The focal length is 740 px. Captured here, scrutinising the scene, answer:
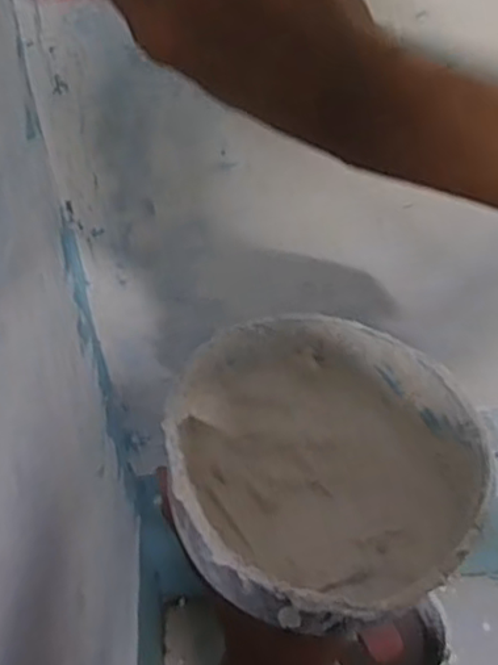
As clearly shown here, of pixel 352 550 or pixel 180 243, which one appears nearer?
pixel 352 550

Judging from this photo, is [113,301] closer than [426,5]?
No

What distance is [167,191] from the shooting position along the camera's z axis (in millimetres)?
519

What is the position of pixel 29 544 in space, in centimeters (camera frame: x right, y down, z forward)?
(-12.0, 11.6, 41.4)

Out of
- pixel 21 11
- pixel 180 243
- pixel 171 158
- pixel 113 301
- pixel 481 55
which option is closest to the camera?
pixel 21 11

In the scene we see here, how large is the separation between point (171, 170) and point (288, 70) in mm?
218

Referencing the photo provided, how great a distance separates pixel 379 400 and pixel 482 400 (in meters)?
0.454

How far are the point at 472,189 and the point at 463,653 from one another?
1.556m

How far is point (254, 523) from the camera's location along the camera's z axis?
18.23 inches

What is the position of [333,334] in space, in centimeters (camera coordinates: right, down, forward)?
(5.6, 0.1, 49.8)

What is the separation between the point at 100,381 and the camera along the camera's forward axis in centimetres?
72.1

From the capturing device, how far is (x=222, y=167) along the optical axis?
0.500 metres

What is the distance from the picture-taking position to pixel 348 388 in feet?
1.694

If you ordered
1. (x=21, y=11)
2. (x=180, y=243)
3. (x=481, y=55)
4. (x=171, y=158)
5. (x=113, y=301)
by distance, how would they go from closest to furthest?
1. (x=21, y=11)
2. (x=481, y=55)
3. (x=171, y=158)
4. (x=180, y=243)
5. (x=113, y=301)

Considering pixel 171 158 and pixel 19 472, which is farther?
pixel 171 158

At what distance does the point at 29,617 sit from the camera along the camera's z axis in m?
0.414

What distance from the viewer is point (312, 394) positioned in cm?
51.2

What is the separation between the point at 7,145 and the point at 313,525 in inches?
11.26

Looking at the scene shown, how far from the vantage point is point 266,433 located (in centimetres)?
50.1

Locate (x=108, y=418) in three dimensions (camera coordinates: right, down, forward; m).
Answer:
(-0.142, 0.087, 0.758)

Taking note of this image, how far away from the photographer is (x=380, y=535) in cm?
47.0

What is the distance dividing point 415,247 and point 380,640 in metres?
1.099

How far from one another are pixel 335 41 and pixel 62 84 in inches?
8.10
